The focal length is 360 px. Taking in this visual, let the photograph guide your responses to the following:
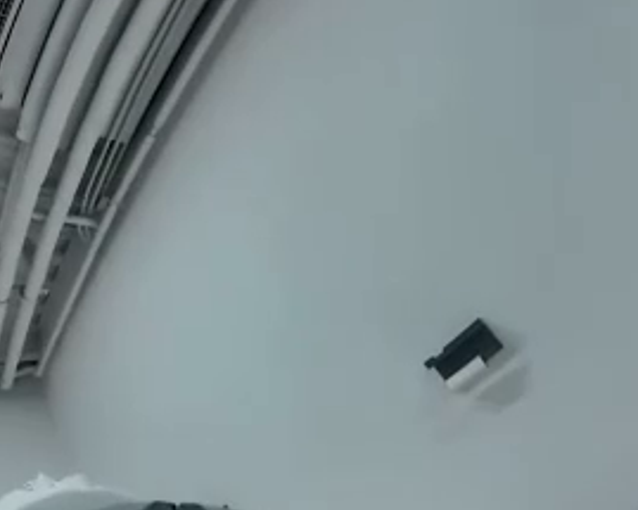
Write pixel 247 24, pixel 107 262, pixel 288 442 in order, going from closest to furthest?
pixel 288 442
pixel 247 24
pixel 107 262

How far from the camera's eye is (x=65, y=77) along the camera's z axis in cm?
112.5

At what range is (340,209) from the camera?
48.63 inches

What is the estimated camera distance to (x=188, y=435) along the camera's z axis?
1.398 metres

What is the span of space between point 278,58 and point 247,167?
1.481 feet

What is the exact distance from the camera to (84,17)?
109.4 cm

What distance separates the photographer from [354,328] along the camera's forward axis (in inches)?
46.16

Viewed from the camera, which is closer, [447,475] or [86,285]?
[447,475]

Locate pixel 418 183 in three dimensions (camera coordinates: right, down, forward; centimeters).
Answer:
(29.8, -21.1, 114.3)

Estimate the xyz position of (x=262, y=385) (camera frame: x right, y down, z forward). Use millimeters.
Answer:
(-192, 481, 1280)

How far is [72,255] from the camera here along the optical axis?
1.877 m

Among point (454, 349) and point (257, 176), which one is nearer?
point (454, 349)

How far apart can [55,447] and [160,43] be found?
8.490 feet

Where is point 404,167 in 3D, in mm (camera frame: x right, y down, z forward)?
(263, -265, 1166)

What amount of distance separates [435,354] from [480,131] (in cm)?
64.1

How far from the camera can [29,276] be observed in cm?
150.6

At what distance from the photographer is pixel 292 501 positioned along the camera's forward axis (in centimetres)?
116.6

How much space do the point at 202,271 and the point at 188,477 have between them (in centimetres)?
96.9

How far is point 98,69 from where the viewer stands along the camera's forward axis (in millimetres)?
1264

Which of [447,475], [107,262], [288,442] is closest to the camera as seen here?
[447,475]

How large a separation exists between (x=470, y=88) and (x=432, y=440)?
1.019m

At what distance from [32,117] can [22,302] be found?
108.2cm

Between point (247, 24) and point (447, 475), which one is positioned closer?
point (447, 475)
